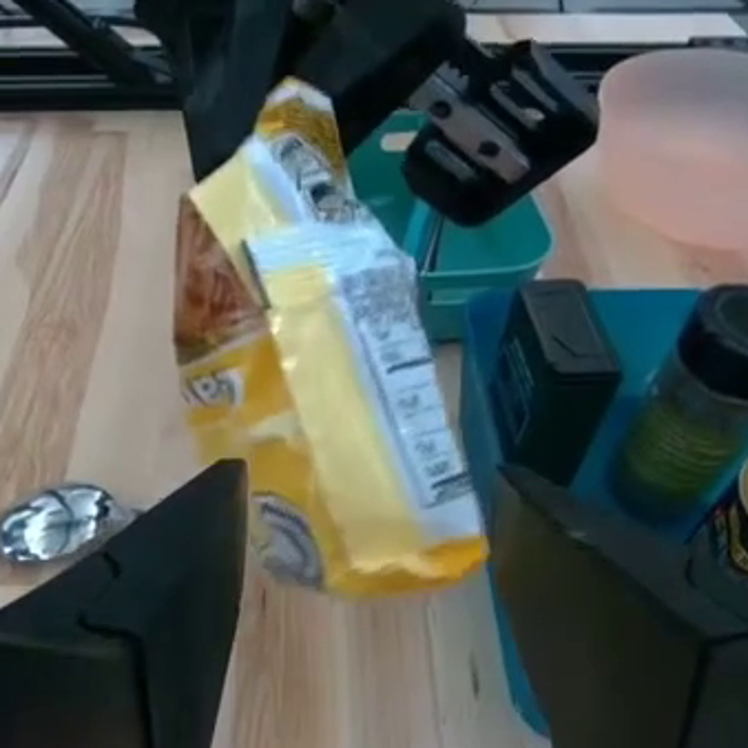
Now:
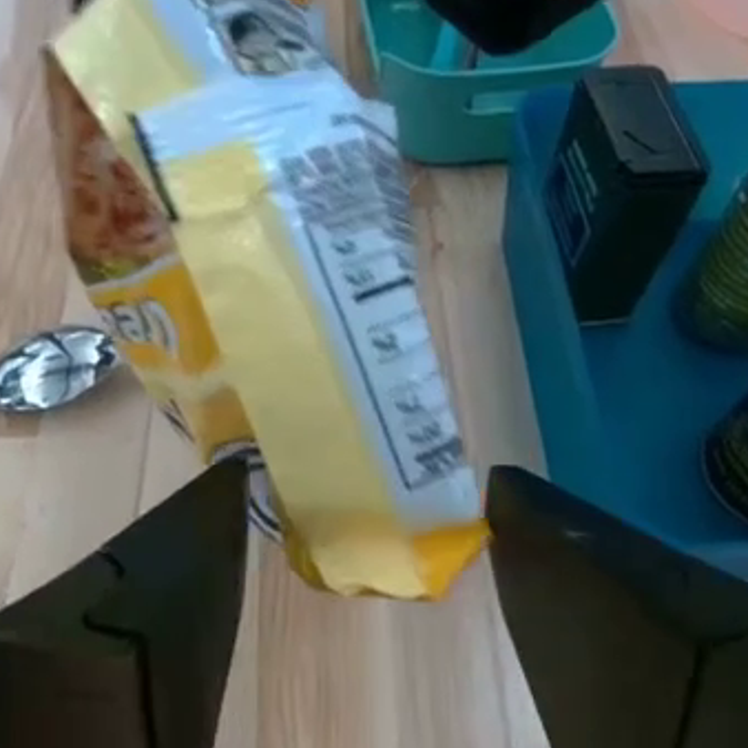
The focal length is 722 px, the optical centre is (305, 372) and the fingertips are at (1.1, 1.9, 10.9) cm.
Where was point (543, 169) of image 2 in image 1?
[489, 357]
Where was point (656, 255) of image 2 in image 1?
[584, 439]
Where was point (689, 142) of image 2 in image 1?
[605, 347]
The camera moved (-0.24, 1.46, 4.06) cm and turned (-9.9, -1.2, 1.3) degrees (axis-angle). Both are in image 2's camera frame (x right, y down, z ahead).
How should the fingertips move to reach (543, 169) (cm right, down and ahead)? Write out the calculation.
Same point in image 1: (489, 357)
Lens distortion: small
Corrected for the turn = (489, 357) rotated by (9.9, 1.2, -1.3) degrees = (507, 226)
Disparity in y = 226 - 169 = 57 px
Pixels from centre = 226 - 372 = -146 px
Depth = (focal length * move down - pixels from centre * move ahead) / disparity = (722 * 1.46 - (-146) * 4.06) / 57 = (1054.12 - (-592.76)) / 57 = 1646.88 / 57 = 28.9 cm
Right of the camera = (x - centre x) * depth / focal length = (543 - 305) * 28.9 / 722 = 9.5 cm
Down from the camera = (y - centre y) * depth / focal length = (169 - 372) * 28.9 / 722 = -8.1 cm
From the fingertips = (right, down, depth) - fingertips = (9.5, -8.1, 28.9) - (1.1, 1.9, 10.9) = (8.4, -10.0, 18.0) cm
Between the fingers? no
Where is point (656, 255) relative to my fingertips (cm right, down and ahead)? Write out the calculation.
Same point in image 1: (584, 439)
Lens distortion: small
Corrected for the turn = (584, 439) rotated by (9.9, 1.2, -1.3) degrees = (602, 307)
Disparity in x = 602 - 656 = -54 px
Pixels from centre = 602 - 305 = 297 px
Depth = (focal length * move right - pixels from centre * move ahead) / disparity = (722 * (-0.24) - 297 * 4.06) / (-54) = (-173.28 - 1205.82) / (-54) = -1379.1 / (-54) = 25.5 cm
Right of the camera = (x - centre x) * depth / focal length = (656 - 305) * 25.5 / 722 = 12.4 cm
Down from the camera = (y - centre y) * depth / focal length = (255 - 372) * 25.5 / 722 = -4.1 cm
From the fingertips = (right, down, depth) - fingertips = (12.4, -4.1, 25.5) - (1.1, 1.9, 10.9) = (11.3, -6.0, 14.6) cm
Between the fingers? no
